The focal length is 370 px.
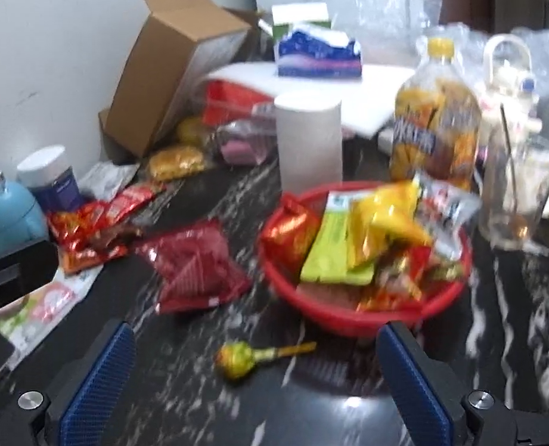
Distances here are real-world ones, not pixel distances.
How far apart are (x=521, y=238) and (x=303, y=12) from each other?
2.096 feet

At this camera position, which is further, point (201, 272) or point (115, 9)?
point (115, 9)

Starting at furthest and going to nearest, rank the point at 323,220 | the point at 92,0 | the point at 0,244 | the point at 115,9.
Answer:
the point at 115,9 → the point at 92,0 → the point at 0,244 → the point at 323,220

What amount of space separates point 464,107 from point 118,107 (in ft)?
1.63

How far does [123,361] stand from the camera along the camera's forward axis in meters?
0.10

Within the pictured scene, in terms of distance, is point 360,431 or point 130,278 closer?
point 360,431

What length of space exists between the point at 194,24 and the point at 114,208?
0.30m

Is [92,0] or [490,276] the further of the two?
[92,0]

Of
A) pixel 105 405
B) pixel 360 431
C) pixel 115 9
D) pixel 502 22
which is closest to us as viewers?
pixel 105 405

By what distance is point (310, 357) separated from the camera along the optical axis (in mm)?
279

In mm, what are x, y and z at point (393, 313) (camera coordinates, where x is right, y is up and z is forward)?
(82, -62, 236)

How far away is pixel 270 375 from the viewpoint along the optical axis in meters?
0.27

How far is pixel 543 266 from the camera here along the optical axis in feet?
1.05

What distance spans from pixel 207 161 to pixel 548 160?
0.47 metres

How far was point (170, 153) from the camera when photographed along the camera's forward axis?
0.55 metres

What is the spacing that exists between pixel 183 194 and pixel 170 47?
21.3 centimetres

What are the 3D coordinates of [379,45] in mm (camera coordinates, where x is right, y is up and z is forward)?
(208, 345, 636)

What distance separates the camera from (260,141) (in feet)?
1.80

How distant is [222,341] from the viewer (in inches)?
11.77

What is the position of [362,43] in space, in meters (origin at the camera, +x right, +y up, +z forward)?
(0.176, 0.353, 0.649)

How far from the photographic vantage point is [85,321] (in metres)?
0.32

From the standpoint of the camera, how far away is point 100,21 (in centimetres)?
52.5

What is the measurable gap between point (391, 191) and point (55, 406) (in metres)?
0.27
